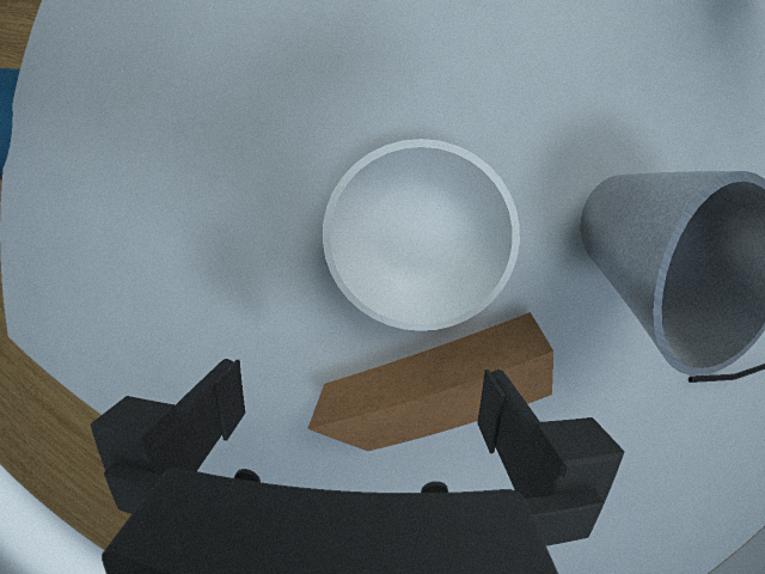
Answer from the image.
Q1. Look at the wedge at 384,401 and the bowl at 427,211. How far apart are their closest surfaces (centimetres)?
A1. 1.9 centimetres

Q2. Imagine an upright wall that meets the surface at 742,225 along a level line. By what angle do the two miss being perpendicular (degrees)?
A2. 82°

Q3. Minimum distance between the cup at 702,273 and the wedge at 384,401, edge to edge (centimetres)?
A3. 3.4 centimetres

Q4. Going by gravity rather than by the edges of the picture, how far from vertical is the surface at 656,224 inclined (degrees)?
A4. 8°

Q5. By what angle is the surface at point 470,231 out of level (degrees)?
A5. 18°

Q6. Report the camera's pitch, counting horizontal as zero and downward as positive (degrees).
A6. 68°

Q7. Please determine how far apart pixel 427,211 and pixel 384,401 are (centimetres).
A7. 8.3 centimetres

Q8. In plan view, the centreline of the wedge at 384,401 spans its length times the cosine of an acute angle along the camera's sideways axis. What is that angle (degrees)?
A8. 24°

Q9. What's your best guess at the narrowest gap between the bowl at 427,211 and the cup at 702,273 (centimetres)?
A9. 3.2 centimetres

